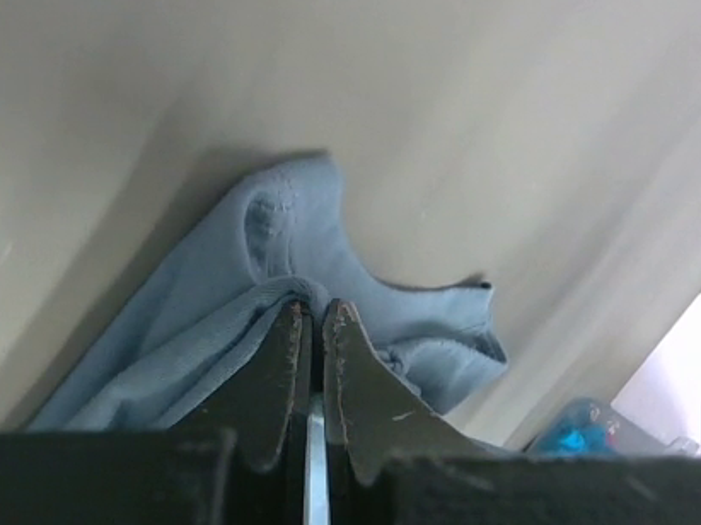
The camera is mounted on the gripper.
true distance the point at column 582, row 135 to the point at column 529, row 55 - 80 mm
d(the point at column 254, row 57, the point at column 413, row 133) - 75 mm
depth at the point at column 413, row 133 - 214 mm
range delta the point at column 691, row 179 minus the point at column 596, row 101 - 171 mm
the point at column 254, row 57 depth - 153 mm
